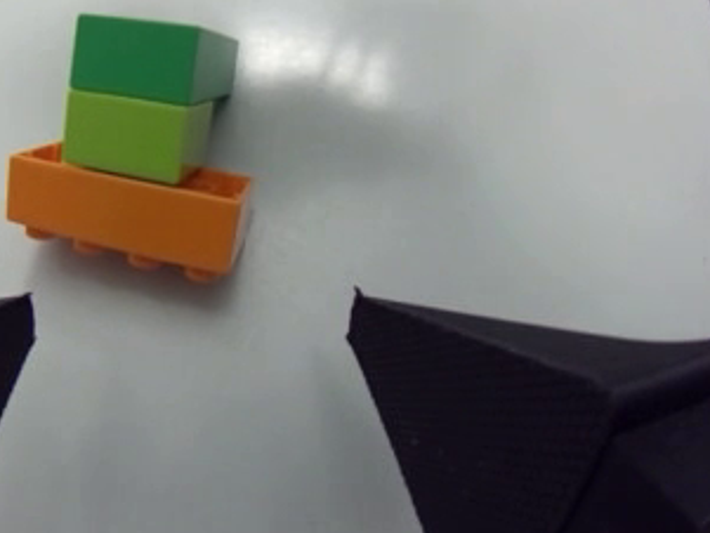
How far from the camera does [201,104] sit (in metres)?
0.131

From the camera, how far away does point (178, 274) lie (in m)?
0.151

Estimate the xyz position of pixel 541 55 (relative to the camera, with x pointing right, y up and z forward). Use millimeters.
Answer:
(85, 83, 208)

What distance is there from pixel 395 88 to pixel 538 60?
0.071 metres

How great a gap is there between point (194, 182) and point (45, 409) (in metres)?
0.078

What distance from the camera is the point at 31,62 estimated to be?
162mm

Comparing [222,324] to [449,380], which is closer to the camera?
[449,380]

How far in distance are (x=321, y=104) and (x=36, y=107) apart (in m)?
0.102

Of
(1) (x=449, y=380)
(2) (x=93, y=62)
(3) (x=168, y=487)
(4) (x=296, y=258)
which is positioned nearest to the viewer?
(1) (x=449, y=380)

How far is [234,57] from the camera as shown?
0.559 ft

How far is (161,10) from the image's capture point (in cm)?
18.0

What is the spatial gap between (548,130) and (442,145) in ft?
0.157

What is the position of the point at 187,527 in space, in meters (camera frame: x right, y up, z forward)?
(-0.040, -0.073, 0.131)

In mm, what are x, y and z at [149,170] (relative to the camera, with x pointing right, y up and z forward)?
(-49, 23, 120)

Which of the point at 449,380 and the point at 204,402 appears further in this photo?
the point at 204,402

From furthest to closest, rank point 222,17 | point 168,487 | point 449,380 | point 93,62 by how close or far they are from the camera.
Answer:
point 222,17
point 168,487
point 93,62
point 449,380

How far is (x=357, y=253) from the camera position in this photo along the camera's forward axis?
16.5 cm

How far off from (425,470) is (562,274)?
11.0 cm

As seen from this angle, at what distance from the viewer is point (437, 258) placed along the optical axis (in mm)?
169

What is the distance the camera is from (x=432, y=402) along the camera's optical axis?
88 millimetres

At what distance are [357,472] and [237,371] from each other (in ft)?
0.149

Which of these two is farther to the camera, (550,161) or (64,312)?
(550,161)

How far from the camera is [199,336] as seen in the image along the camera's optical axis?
5.80 inches
